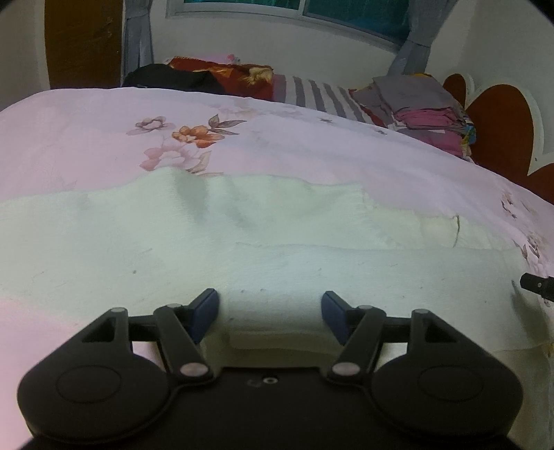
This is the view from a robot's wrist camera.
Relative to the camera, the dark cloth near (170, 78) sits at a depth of 0.802 meters.
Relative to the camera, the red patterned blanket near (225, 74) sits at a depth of 1.007 meters.
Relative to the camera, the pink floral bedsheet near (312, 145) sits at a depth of 0.295 meters.
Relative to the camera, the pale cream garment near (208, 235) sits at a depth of 0.184 meters.
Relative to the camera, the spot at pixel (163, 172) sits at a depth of 0.220 meters.
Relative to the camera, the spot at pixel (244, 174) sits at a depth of 0.236 meters.
